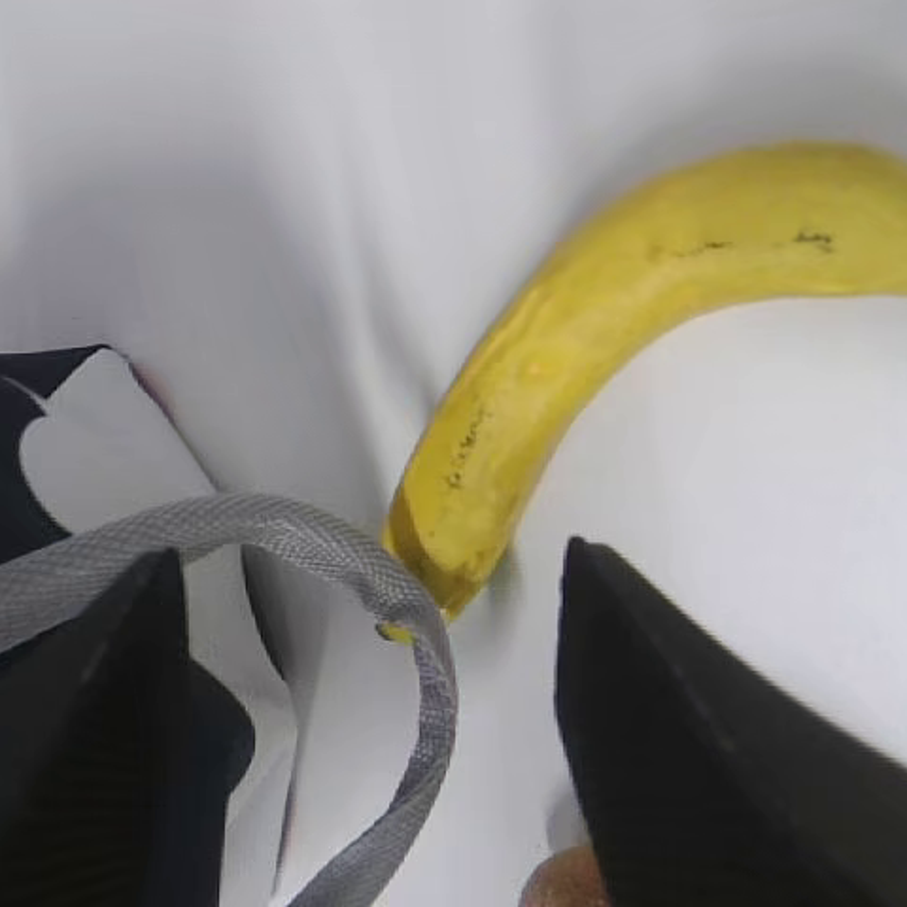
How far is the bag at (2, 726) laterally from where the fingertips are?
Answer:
Close to 1.2in left.
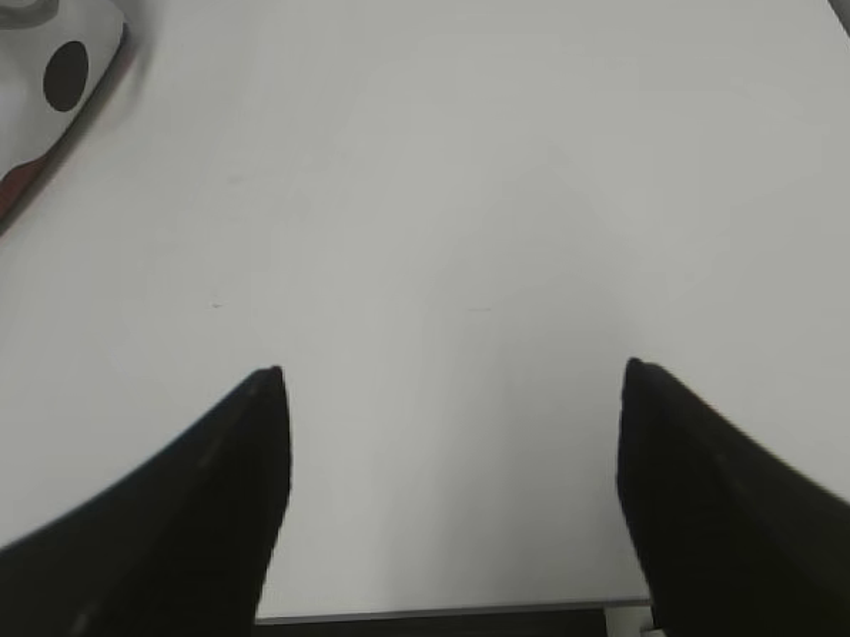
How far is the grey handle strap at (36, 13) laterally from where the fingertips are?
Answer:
Close to 9.3in left.
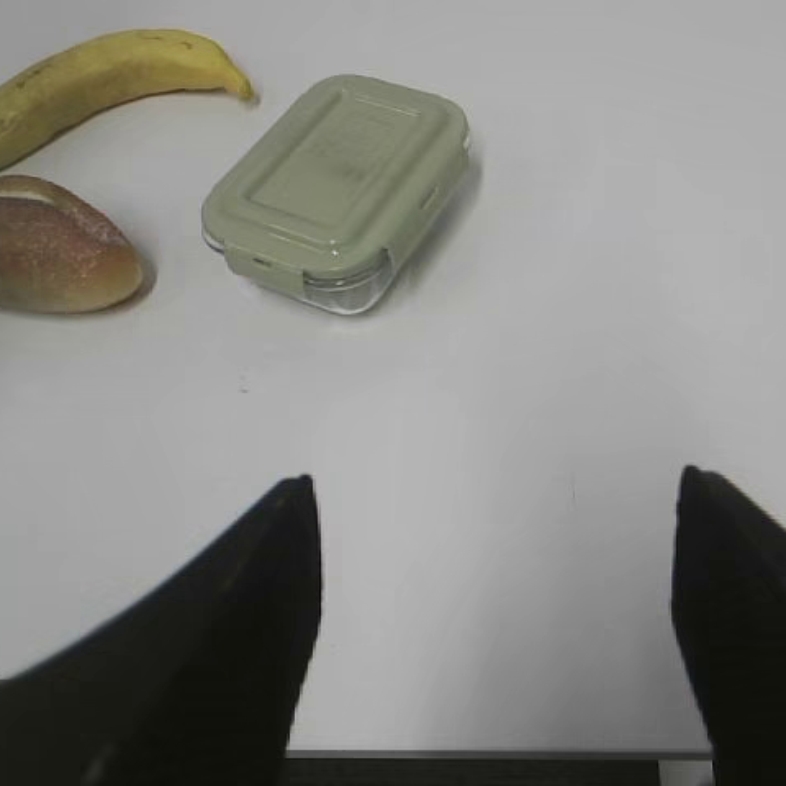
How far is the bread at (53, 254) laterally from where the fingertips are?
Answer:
Close to 8.4in left.
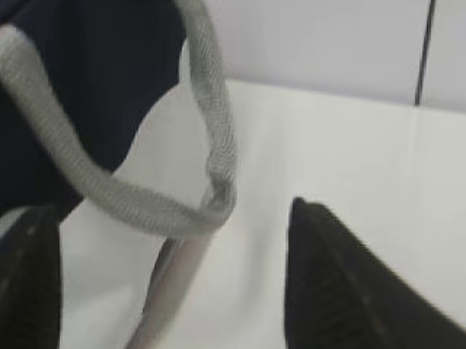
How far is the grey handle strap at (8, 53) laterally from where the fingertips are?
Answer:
Close to 1.9in left.
